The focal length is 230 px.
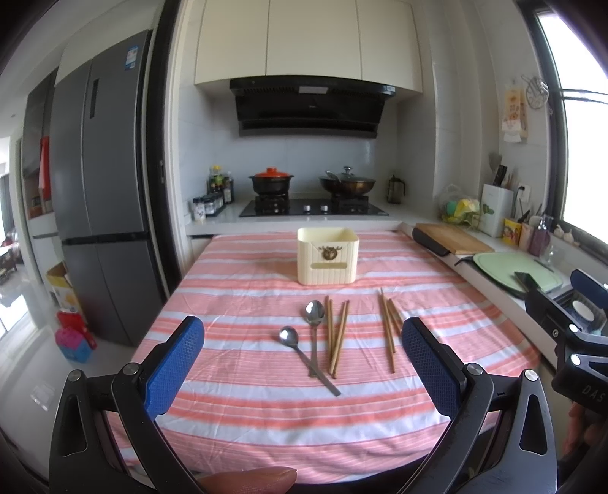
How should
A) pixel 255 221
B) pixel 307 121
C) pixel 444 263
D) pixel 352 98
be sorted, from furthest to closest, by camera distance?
pixel 307 121, pixel 352 98, pixel 255 221, pixel 444 263

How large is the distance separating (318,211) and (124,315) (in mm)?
1318

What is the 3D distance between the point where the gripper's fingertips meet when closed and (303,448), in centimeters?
24.5

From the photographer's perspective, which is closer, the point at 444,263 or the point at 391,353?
the point at 391,353

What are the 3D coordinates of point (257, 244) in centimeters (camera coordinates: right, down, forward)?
(-17.2, -2.6, 90.7)

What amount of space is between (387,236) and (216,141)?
1.222 metres

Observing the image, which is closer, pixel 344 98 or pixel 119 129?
pixel 119 129

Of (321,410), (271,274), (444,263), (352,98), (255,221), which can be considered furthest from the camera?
(352,98)

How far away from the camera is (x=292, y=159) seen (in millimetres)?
1474

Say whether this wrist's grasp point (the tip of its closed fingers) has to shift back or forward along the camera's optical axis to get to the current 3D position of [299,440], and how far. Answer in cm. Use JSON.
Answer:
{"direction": "forward", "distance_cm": 11.0}

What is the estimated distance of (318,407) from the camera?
0.292 meters

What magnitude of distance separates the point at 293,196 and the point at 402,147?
835 mm

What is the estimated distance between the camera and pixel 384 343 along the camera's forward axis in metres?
0.422

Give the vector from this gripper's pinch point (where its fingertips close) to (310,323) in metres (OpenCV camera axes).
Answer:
(0.018, 0.120, 0.357)

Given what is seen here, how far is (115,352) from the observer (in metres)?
1.143

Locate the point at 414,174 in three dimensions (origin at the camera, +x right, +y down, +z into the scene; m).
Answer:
(0.695, -0.480, 1.283)

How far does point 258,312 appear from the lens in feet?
1.717

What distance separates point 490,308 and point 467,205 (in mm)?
638

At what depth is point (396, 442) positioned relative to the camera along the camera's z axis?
0.733ft

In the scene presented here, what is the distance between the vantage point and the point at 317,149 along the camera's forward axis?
1460 mm

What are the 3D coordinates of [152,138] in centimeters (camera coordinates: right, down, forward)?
(-63.7, -48.3, 76.4)

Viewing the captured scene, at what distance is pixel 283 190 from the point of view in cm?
125.3

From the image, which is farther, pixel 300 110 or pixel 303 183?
pixel 303 183

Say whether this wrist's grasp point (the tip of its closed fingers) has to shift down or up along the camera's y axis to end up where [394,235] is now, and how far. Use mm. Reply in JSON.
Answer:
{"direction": "up", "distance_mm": 108}

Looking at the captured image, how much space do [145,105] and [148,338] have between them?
943 mm

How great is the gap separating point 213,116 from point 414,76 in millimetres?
1296

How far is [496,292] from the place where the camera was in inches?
18.31
